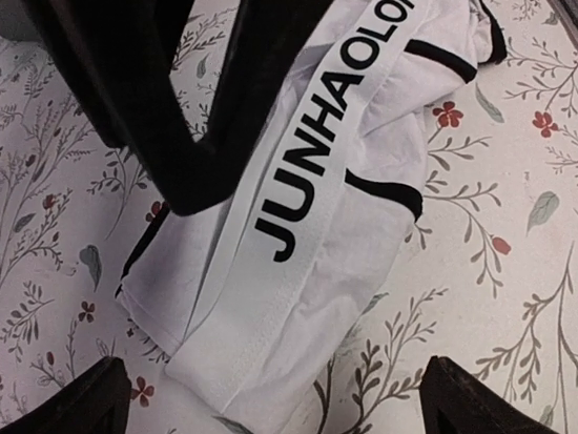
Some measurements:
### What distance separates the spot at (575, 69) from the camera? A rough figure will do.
Around 0.18m.

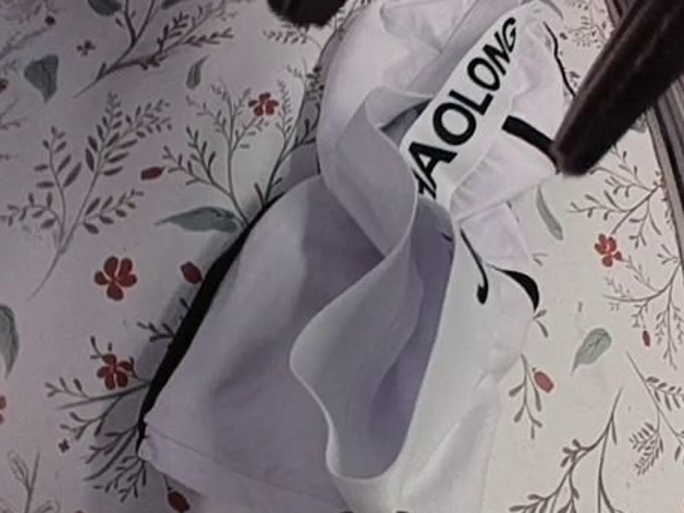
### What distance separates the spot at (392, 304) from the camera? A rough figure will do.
Around 0.11m.

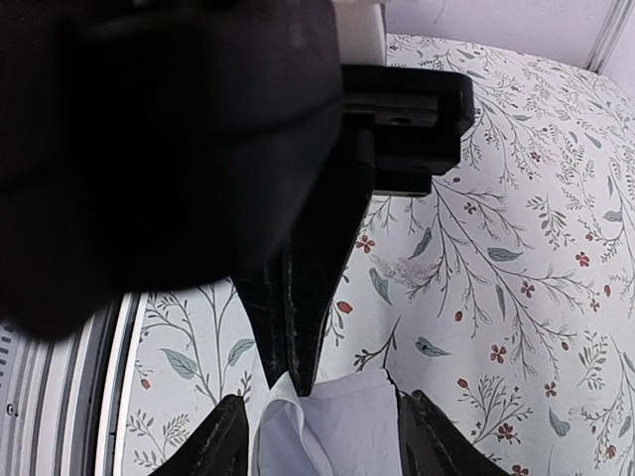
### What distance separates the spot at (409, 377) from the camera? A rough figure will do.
Around 0.21m.

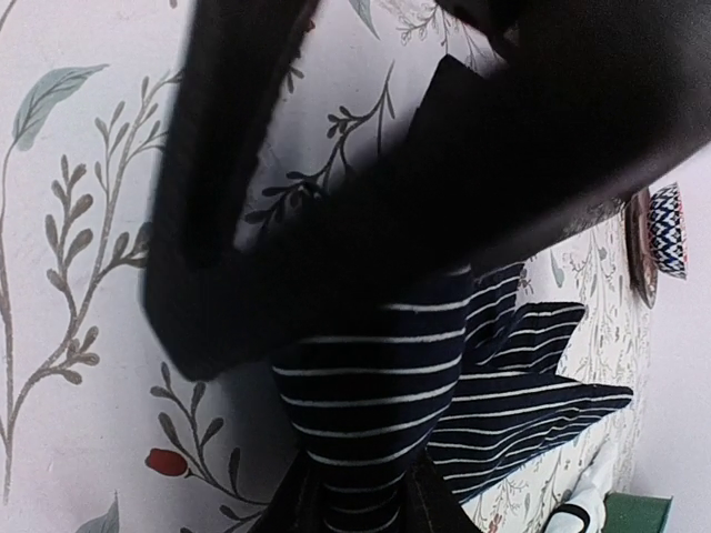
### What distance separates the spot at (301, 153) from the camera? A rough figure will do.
Around 0.10m.

